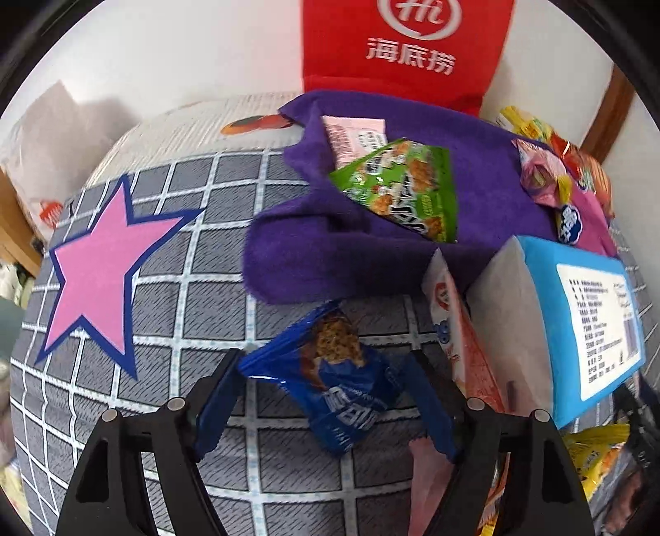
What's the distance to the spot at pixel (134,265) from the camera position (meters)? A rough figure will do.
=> 0.14
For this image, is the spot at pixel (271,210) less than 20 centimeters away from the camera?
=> Yes.
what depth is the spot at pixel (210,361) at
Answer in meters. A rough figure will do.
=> 0.11
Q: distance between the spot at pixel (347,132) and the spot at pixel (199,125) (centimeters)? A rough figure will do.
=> 19
